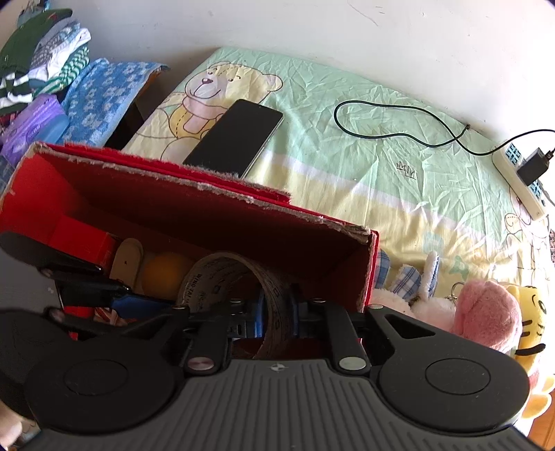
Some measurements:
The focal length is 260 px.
Operator: Let me know the depth of point (359, 304). Use cm.
Robot: It's about 10.8 cm away.
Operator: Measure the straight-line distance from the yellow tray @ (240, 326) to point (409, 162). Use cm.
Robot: There isn't a yellow tray in this view.
Operator: Range to point (101, 47) (cm)?
Robot: It's about 42.0 cm away.
Operator: At which pixel can you see a red box, and how far away, in cm?
Robot: (194, 208), 15.4 cm
